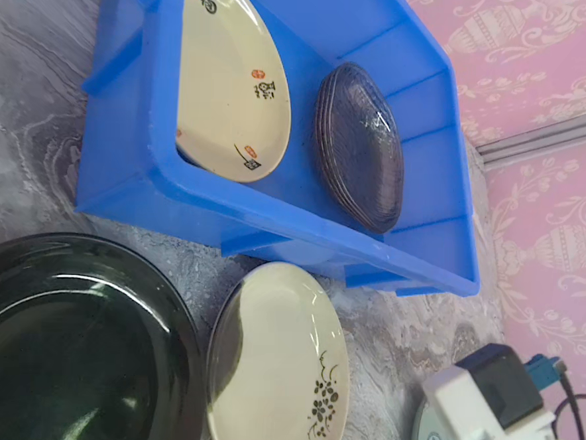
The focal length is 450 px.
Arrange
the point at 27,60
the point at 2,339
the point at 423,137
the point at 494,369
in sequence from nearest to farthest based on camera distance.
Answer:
1. the point at 2,339
2. the point at 494,369
3. the point at 27,60
4. the point at 423,137

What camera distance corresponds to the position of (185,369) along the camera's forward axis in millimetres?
254

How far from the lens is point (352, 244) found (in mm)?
262

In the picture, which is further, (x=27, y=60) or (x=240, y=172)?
(x=240, y=172)

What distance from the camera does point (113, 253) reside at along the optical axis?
0.756 ft

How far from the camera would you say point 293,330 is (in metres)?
0.351

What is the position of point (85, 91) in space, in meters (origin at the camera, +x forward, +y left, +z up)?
(0.242, 0.112, 0.064)

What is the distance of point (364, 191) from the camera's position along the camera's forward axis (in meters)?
0.447

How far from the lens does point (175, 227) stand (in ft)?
0.841

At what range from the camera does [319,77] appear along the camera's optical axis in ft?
1.482

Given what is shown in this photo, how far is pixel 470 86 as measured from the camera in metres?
0.758

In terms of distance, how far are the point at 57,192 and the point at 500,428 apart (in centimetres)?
24.8

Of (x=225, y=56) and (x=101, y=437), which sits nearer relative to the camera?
(x=101, y=437)

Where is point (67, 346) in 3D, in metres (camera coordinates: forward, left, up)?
(0.214, 0.109, -0.058)

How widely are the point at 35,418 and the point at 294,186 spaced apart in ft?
0.809

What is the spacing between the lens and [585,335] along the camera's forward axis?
0.759 m

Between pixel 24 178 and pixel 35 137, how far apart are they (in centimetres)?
2.2

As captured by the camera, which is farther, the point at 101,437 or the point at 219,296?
the point at 219,296

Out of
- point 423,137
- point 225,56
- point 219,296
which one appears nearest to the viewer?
point 219,296

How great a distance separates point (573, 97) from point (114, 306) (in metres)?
0.828

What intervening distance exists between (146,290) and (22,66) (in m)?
0.127

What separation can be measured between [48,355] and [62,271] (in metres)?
0.037

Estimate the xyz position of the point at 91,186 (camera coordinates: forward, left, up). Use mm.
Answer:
(223, 101, 15)
